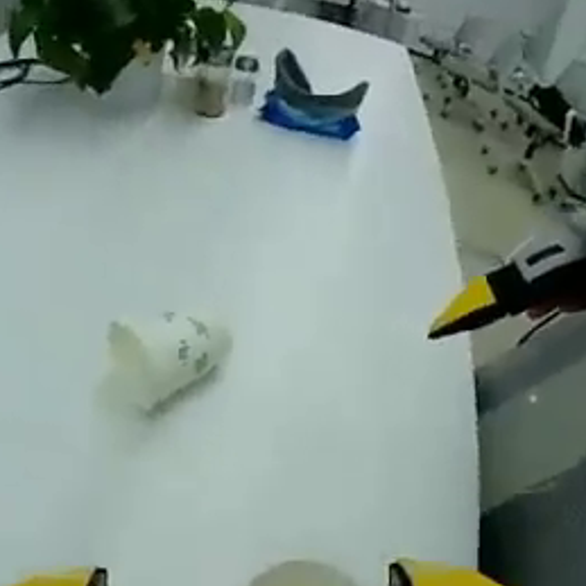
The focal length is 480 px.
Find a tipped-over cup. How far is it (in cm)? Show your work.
Pixel: (166, 358)
Endpoints: (166, 315), (166, 406)
Span in the image = 406 - 315 = 91 px
Real span: about 6.9 cm
Depth = focal length * real span / span in the image = 480 * 6.9 / 91 = 36.4 cm
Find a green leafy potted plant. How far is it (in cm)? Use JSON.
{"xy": [109, 10], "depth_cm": 51.8}
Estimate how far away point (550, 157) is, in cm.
311.9
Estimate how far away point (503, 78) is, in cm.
326.4
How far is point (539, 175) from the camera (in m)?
2.915
